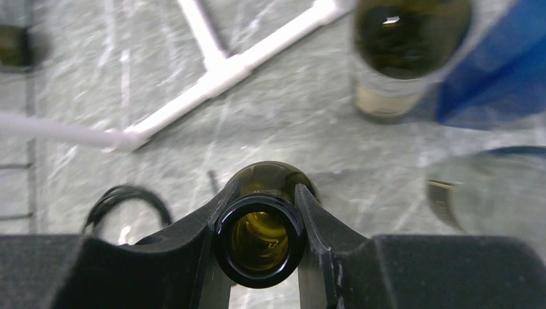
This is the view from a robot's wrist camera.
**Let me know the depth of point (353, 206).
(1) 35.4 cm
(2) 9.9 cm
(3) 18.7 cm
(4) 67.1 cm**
1

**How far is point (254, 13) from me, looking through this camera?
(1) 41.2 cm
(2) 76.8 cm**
1

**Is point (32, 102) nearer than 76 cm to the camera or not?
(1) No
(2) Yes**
2

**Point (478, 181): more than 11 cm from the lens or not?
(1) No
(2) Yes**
2

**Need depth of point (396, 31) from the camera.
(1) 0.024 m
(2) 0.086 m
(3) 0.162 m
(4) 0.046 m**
3

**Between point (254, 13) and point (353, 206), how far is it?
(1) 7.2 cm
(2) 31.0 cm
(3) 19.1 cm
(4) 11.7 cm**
2

